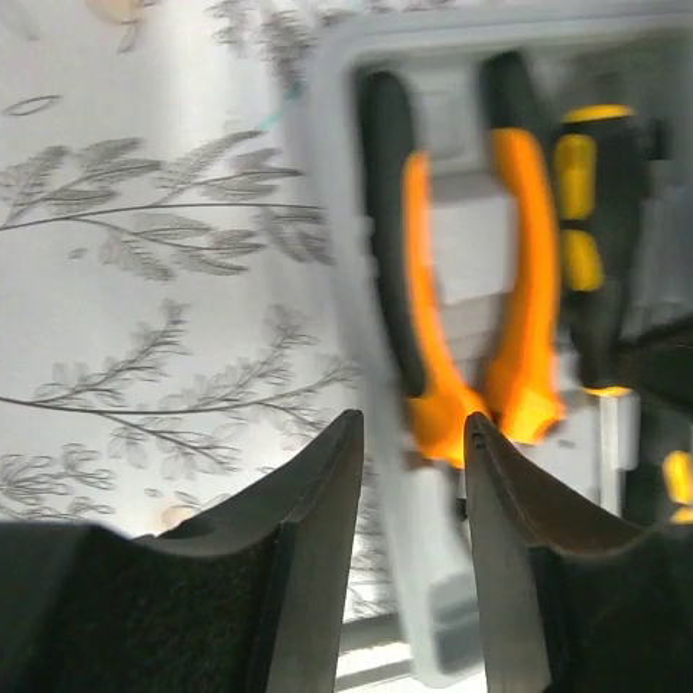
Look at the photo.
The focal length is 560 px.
Q: Quick one, camera's view: which side of the black-and-yellow screwdriver near 599,162 is farther from the gripper, right or left?
A: Right
Q: The black-and-yellow screwdriver near 599,162 sits toward which compass direction, east or west, if this photo was taken with the camera level and looking south?
A: West
